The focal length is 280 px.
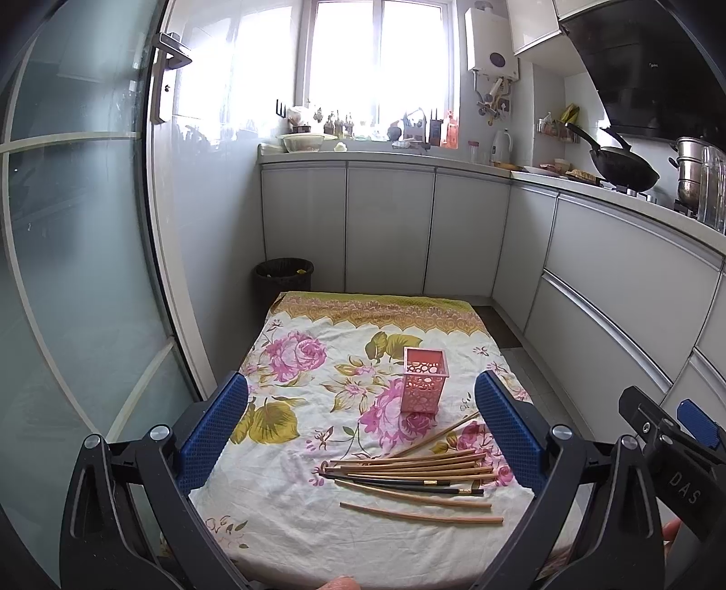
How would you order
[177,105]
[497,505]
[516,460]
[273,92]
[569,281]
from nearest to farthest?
[516,460]
[497,505]
[177,105]
[569,281]
[273,92]

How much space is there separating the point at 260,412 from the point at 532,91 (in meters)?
2.028

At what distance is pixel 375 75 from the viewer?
4.861 feet

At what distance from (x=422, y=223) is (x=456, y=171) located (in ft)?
1.023

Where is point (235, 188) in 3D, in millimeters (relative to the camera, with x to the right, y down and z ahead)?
(-480, -406, 917)

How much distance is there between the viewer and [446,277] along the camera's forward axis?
142.5cm

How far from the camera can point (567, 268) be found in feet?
2.691

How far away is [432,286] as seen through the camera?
144.4 centimetres

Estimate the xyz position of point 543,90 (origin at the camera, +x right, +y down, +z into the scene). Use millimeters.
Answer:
(1126, -1282, 1101)

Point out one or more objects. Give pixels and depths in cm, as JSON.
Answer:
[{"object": "pink holder", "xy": [424, 378], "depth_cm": 45.4}, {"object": "flowered cloth", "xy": [290, 494], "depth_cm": 32.5}, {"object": "wooden chopsticks", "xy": [421, 517], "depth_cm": 29.6}]

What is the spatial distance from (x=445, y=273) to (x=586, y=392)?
921 mm

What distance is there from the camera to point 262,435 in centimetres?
41.8

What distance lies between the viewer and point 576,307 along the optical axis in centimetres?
77.4

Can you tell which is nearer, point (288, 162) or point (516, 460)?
point (516, 460)

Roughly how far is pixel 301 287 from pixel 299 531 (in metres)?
0.945

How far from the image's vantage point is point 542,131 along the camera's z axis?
1190mm

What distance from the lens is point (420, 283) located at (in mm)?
1438

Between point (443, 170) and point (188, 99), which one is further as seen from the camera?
point (443, 170)
